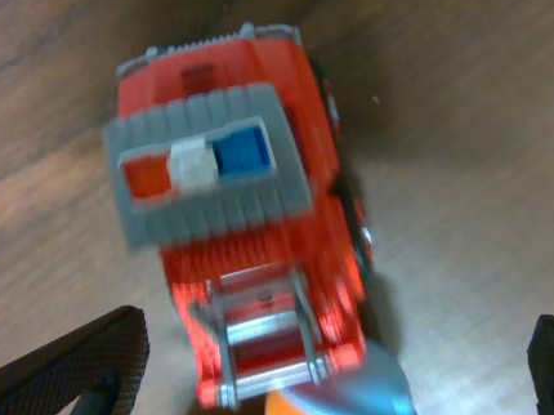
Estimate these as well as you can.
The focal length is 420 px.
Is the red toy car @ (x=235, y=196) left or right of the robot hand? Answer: left
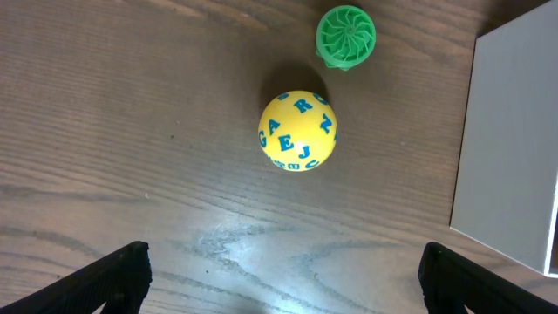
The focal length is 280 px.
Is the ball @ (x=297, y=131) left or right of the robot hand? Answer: right
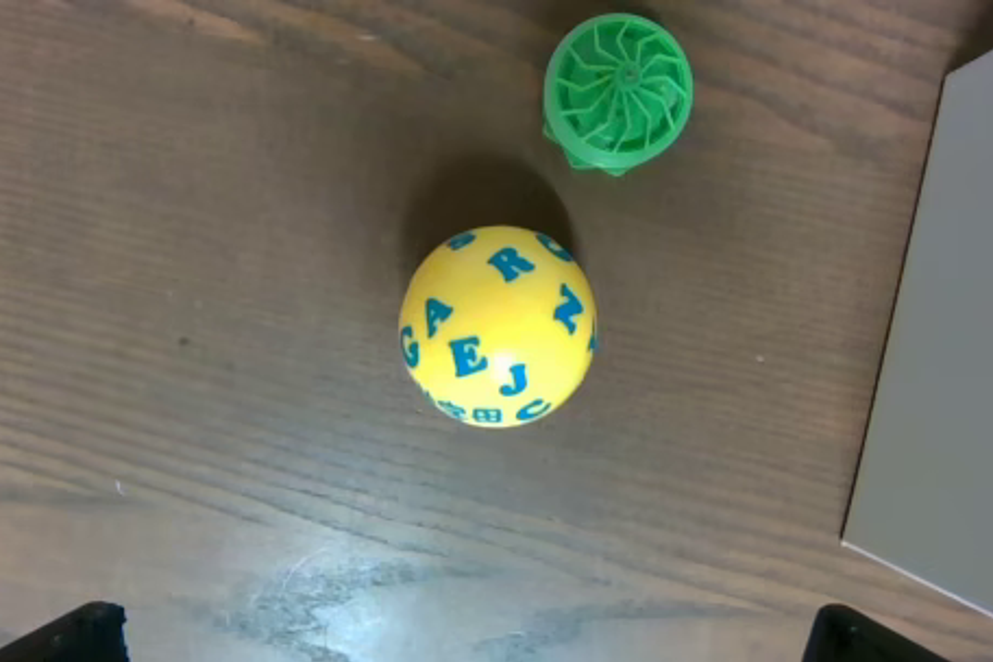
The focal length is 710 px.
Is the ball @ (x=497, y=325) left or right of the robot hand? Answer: right
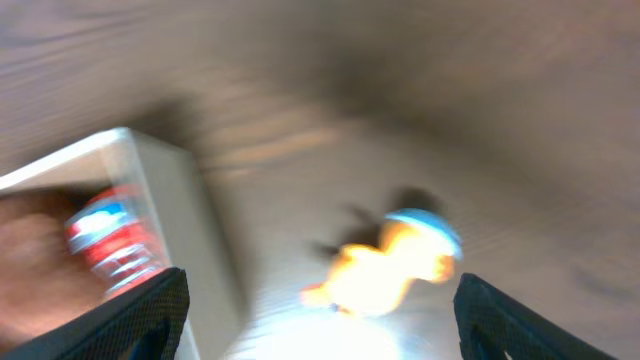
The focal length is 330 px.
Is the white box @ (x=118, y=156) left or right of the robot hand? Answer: left
